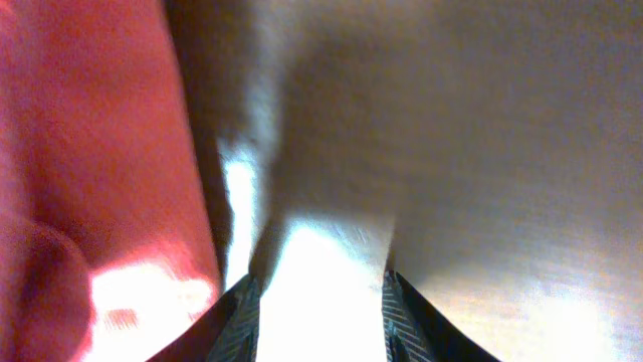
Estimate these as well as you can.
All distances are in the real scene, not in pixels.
The spot at (353, 119) lies at a distance from the spot at (587, 102) of about 6 centimeters.
The spot at (614, 192) lies at a distance from the spot at (403, 321) of about 7 centimeters.
The spot at (583, 156) lies at a distance from the spot at (69, 240) of about 13 centimeters.
Looking through the camera, the spot at (614, 192) is about 9 centimeters away.
